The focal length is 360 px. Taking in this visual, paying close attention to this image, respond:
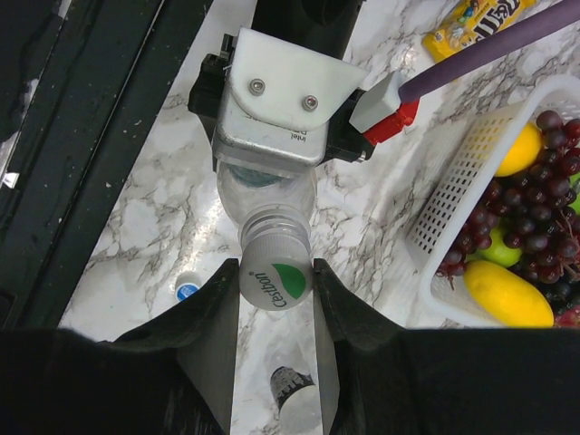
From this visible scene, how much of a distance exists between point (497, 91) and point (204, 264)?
410 millimetres

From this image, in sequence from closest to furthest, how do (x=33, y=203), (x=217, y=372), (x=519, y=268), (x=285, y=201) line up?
(x=217, y=372), (x=285, y=201), (x=33, y=203), (x=519, y=268)

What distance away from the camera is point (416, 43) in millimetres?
389

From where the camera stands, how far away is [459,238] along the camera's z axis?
0.399 meters

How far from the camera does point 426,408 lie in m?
0.030

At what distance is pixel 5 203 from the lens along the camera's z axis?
0.340 meters

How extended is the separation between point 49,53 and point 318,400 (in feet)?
1.208

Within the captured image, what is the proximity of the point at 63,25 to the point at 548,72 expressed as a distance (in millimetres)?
539

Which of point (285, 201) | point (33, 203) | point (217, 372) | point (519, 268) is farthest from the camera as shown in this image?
point (519, 268)

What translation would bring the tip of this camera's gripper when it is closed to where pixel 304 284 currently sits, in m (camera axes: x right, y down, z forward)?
(0.011, 0.008, 0.001)

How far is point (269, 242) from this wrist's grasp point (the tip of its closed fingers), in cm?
1.1

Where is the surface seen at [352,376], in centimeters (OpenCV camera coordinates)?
(0.9, 2.3, 5.1)

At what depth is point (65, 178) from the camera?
348 mm

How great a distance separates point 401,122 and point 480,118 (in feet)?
1.211

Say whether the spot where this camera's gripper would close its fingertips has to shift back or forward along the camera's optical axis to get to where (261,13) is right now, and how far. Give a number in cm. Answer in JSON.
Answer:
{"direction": "forward", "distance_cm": 4.2}

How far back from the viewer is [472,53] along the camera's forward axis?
104 millimetres

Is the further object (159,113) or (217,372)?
(159,113)

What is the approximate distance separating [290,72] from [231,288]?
0.260ft

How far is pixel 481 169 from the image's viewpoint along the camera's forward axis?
342mm

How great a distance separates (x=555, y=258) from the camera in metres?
0.386

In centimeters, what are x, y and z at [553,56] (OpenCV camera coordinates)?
(32.4, -20.2, 43.6)

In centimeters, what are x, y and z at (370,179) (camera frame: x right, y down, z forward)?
(9.3, -4.7, 42.8)

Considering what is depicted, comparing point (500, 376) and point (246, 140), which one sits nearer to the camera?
point (500, 376)

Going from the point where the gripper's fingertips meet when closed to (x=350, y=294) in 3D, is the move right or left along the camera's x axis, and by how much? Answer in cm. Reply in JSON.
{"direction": "right", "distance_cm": 2.3}

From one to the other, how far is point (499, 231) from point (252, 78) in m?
0.394

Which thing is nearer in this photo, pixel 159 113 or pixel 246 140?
pixel 246 140

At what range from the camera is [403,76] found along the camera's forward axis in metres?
0.122
